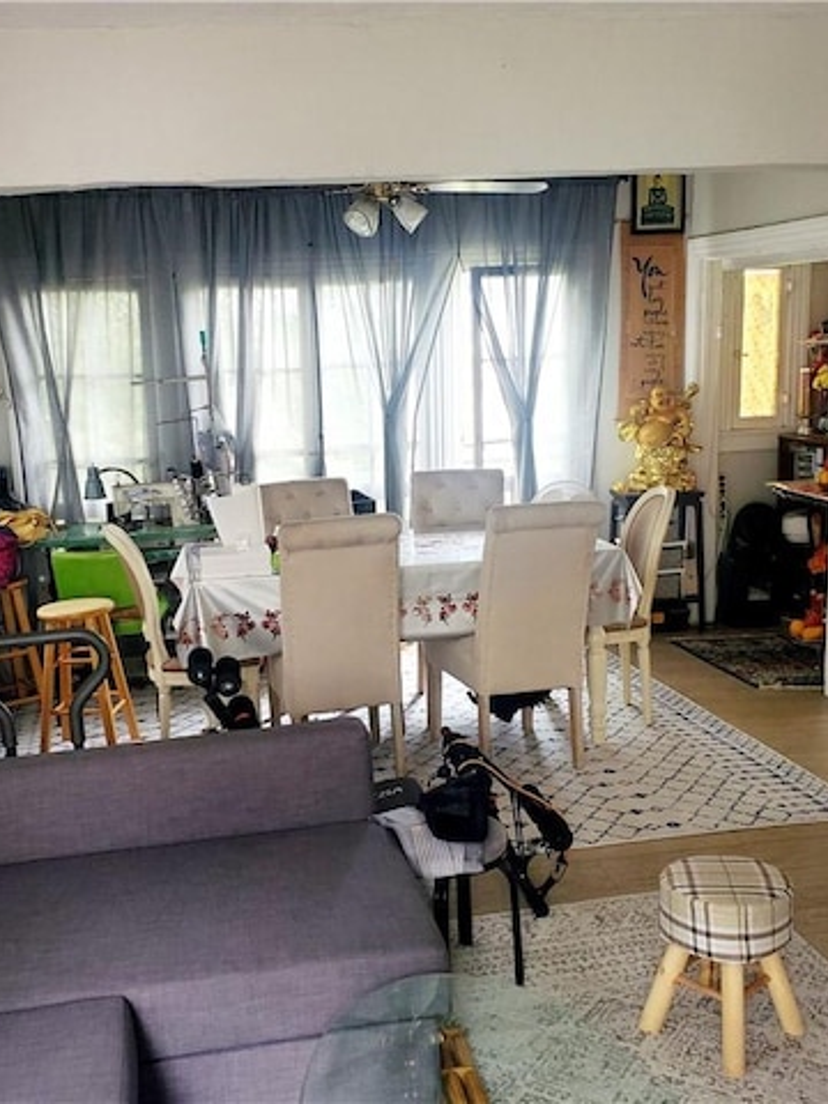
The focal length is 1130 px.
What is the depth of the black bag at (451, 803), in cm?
263.1
